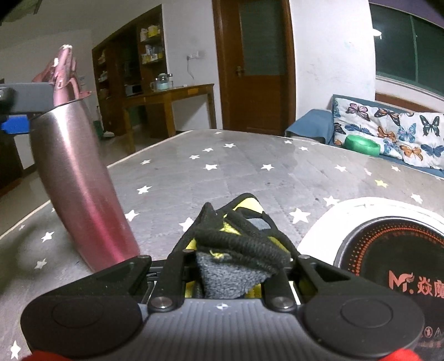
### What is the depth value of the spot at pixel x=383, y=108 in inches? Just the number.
45.7

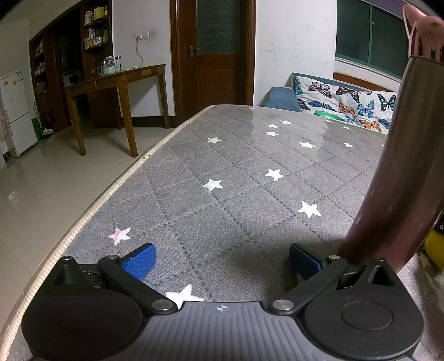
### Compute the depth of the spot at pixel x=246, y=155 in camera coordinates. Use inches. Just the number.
10.9

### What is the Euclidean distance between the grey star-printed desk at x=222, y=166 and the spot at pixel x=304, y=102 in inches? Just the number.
62.3

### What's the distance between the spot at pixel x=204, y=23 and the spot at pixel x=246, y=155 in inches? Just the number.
91.2

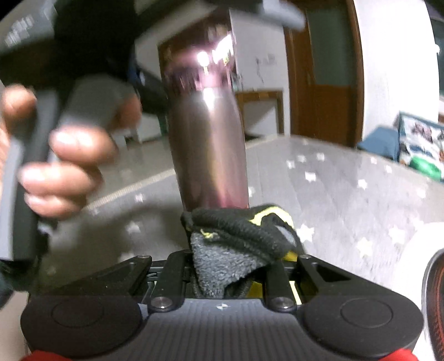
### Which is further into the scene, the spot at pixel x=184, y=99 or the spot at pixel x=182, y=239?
spot at pixel x=182, y=239

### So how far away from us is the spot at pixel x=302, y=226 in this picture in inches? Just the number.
9.6

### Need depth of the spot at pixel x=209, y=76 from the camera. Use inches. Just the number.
4.6

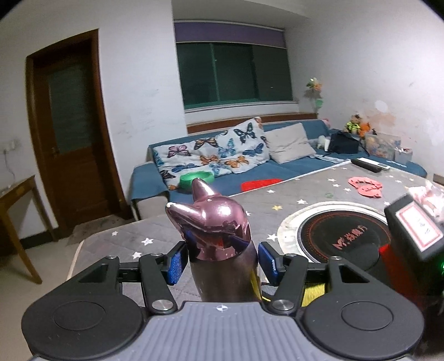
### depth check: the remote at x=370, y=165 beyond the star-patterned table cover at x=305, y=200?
Yep.

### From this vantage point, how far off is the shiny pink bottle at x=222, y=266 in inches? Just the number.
4.4

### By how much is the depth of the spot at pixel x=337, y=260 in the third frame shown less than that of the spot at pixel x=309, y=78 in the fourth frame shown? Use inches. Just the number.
93.2

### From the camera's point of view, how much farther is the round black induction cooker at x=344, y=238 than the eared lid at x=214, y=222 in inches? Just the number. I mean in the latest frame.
8.9

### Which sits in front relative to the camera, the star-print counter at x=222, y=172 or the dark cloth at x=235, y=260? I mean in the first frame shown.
dark cloth

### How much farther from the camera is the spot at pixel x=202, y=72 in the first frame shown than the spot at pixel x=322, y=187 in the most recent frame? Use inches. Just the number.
60.6

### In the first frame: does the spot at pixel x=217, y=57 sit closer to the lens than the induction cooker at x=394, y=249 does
Nope.

